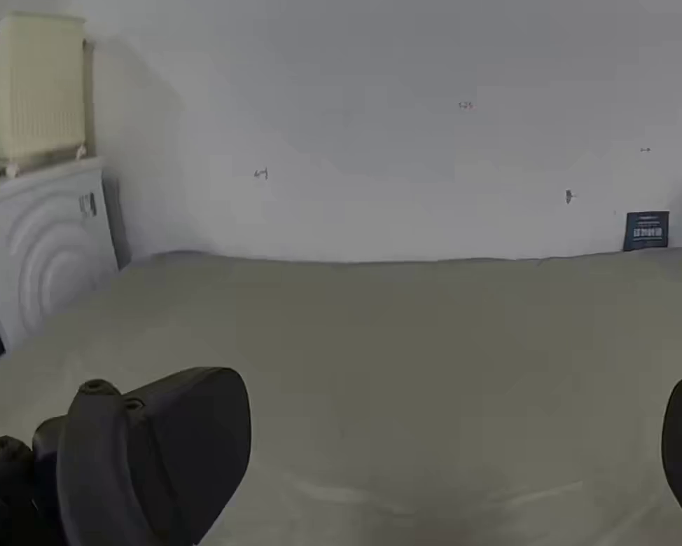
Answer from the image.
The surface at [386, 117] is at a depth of 1.095 meters.
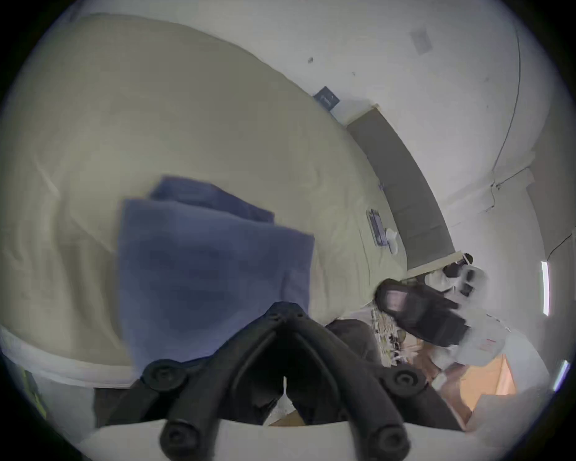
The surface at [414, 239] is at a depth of 0.782 meters.
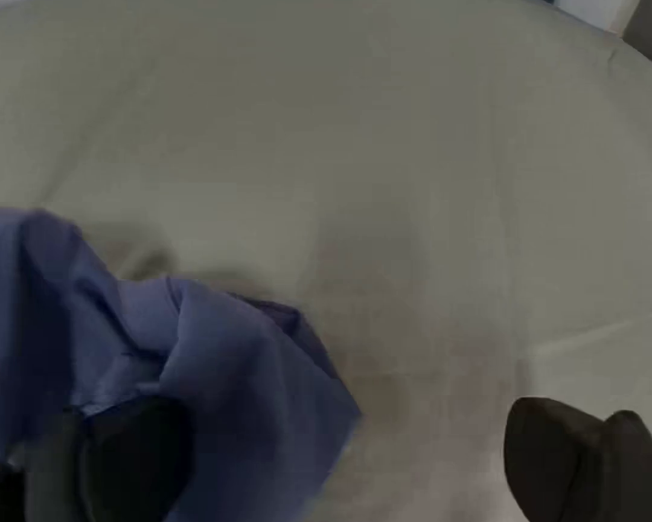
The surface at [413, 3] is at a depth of 0.253 meters.
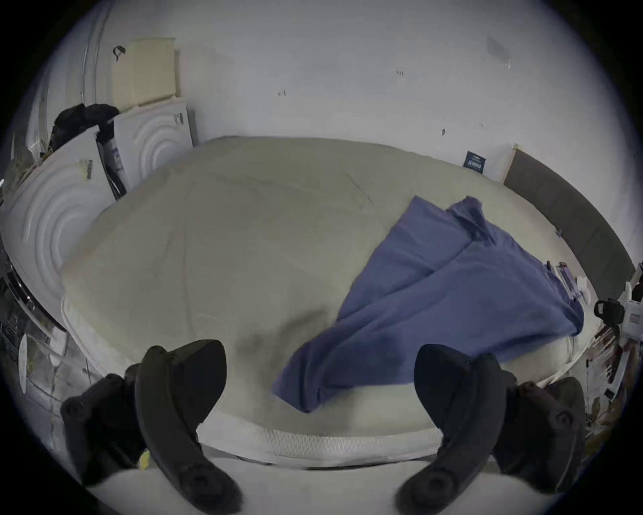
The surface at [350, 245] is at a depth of 0.289 meters.
